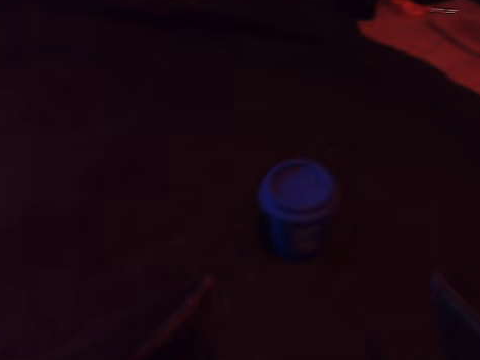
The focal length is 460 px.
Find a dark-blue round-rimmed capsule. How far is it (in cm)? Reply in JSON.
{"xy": [298, 191], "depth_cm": 20.0}
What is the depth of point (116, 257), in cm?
20.7
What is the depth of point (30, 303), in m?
0.183
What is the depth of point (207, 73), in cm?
34.1
